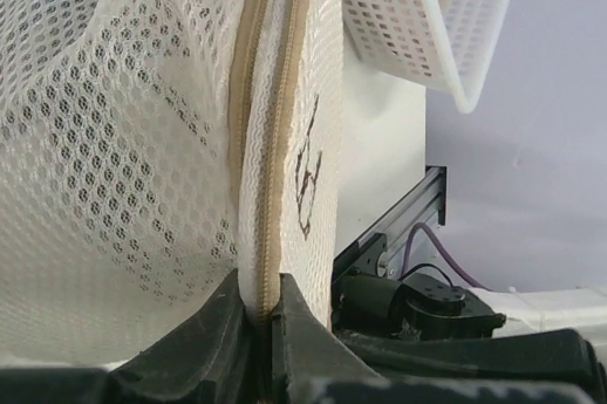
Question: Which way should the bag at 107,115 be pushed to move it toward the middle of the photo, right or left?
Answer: right

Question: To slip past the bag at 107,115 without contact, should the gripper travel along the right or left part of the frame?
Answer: right

